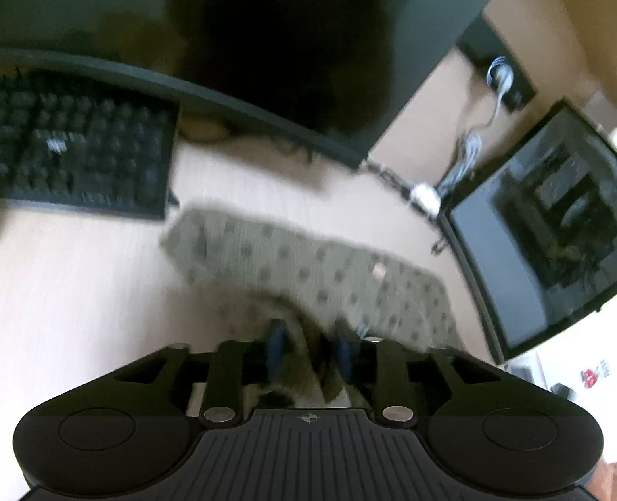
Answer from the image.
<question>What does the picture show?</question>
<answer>A black gripper reaches over a grey patterned cloth on a pale desk, with a black keyboard, dark screens and white cables around it.</answer>
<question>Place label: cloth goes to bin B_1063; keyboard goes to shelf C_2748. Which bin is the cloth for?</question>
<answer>B_1063</answer>
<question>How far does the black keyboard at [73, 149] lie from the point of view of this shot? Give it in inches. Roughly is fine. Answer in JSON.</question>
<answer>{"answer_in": 7}</answer>
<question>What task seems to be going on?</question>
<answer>The gripper seems to be handling a grey spotted cloth on the desk, perhaps to fold or move it.</answer>
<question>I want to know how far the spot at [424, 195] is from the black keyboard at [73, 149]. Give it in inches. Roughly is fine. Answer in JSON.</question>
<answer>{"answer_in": 23}</answer>
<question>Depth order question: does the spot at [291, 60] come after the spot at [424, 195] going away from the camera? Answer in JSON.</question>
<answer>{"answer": false}</answer>
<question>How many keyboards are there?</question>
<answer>Just one</answer>
